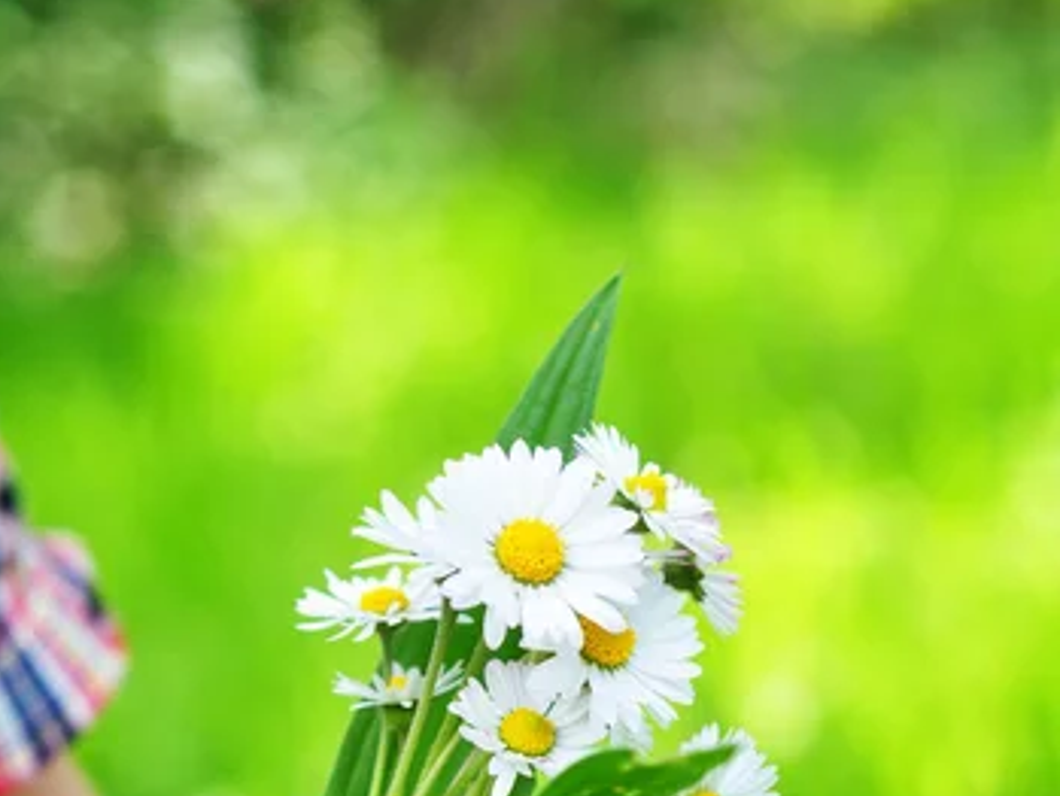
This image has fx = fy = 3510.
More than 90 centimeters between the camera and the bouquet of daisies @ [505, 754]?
no

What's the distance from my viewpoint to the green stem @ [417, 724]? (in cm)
47.3

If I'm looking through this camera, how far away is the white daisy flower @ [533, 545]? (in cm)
44.8

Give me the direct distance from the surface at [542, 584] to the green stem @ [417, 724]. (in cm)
3.5

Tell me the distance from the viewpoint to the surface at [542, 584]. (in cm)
44.7

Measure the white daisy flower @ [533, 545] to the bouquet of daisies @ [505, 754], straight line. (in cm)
2.8

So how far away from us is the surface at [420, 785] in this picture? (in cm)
47.8

